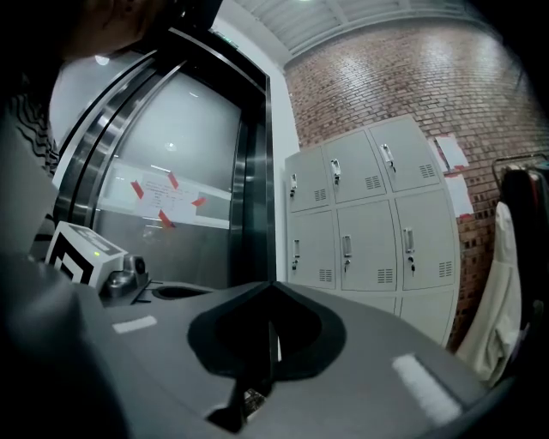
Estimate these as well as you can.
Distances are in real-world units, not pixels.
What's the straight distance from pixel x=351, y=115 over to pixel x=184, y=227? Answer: 170.1 cm
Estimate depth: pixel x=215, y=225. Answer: 69.6 cm
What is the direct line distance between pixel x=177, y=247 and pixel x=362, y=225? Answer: 88.9 cm
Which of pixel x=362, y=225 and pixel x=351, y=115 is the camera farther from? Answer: pixel x=351, y=115
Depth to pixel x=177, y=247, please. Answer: 52.0 cm
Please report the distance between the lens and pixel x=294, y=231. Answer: 79.0 cm
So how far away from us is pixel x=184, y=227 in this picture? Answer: 56.4 cm
